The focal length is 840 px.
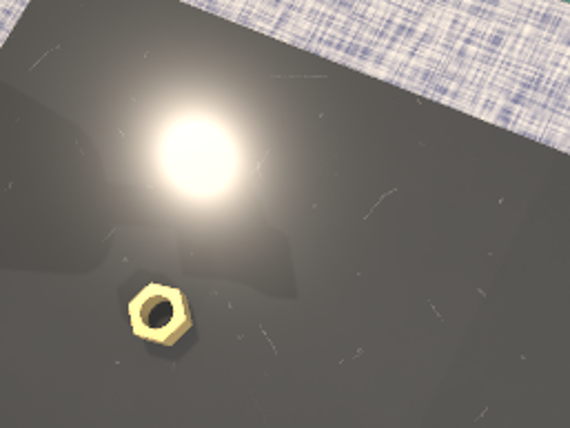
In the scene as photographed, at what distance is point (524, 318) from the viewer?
29.2cm

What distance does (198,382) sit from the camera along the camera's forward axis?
11.88 inches

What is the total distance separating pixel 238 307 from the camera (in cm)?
30.9

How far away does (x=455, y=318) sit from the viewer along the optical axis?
296 mm

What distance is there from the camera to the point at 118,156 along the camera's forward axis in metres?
0.336

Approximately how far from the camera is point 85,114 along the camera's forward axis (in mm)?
344

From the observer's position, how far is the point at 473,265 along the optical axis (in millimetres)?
301

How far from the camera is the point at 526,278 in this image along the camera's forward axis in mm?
297

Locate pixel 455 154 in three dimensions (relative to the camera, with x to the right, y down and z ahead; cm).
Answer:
(6.4, -2.2, 31.6)

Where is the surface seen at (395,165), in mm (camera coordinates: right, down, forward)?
(42, -18, 318)

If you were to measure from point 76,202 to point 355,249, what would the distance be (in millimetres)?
111
